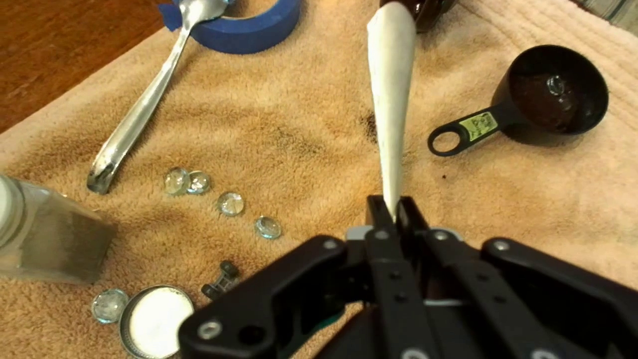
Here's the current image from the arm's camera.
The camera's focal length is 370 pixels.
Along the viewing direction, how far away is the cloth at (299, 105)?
The photo places the cloth at (299, 105) at a depth of 301 millimetres.

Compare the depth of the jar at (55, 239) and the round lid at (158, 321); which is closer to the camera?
Checking the jar at (55, 239) against the round lid at (158, 321), the one with less depth is the jar.

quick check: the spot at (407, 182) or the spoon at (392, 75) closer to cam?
In the depth comparison of the spot at (407, 182) and the spoon at (392, 75), the closer one is the spoon at (392, 75).

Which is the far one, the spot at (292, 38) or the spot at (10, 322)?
Depth comparison of the spot at (292, 38) and the spot at (10, 322): the farther is the spot at (292, 38).

